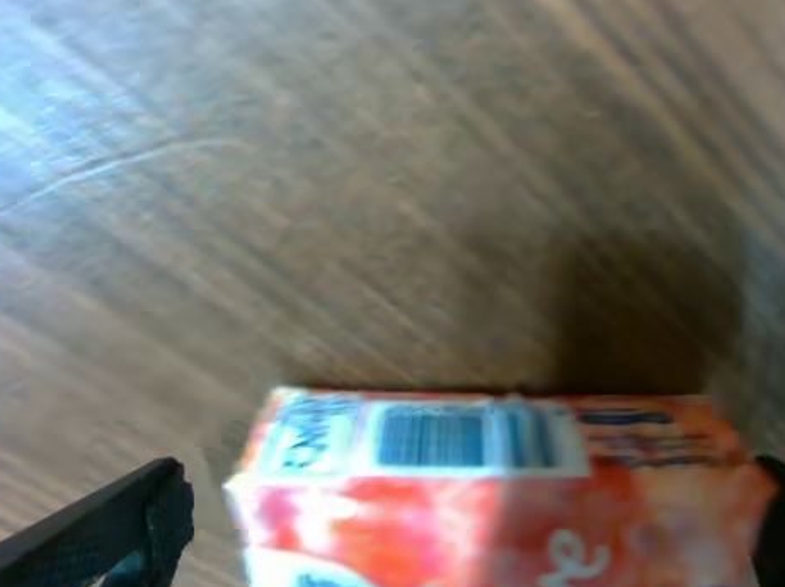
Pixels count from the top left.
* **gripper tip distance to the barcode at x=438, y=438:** 0.8 in
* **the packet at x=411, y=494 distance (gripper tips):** 1.1 in
